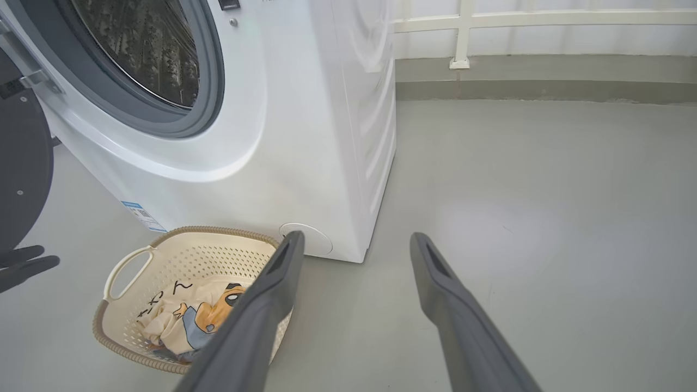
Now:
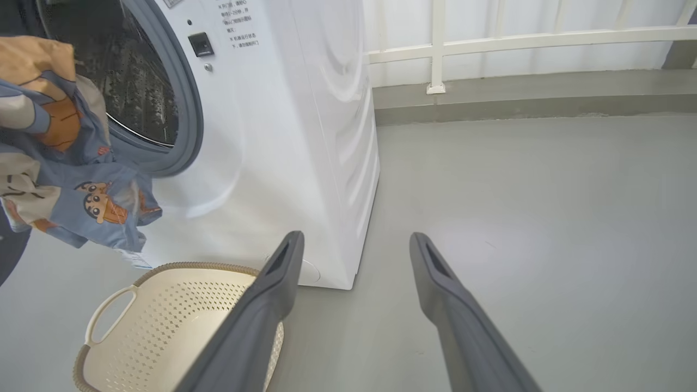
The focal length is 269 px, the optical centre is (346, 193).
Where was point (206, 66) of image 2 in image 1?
[231, 21]
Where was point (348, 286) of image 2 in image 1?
[360, 259]
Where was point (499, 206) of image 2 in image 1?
[516, 190]
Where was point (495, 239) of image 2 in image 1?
[510, 223]
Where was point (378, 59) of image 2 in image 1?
[400, 28]
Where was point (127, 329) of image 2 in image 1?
[143, 287]
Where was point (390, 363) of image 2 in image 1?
[396, 335]
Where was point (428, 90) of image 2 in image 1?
[451, 65]
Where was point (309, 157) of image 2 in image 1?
[332, 126]
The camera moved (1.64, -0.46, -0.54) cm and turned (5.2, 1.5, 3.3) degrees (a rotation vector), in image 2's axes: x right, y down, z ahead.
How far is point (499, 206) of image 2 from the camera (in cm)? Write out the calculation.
In image 1: (516, 190)
Lens distortion: small
With the camera's turn undone = (516, 190) rotated by (-5.2, -1.5, -3.3) degrees = (507, 205)
Disparity in x = 507 - 499 = 8 px, too small to triangulate
Depth: about 61.4 cm
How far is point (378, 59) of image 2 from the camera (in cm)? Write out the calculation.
In image 1: (400, 28)
Lens distortion: small
With the camera's turn undone = (400, 28) rotated by (-5.2, -1.5, -3.3) degrees = (382, 58)
Disparity in x = 382 - 378 = 4 px, too small to triangulate
Depth: about 93.7 cm
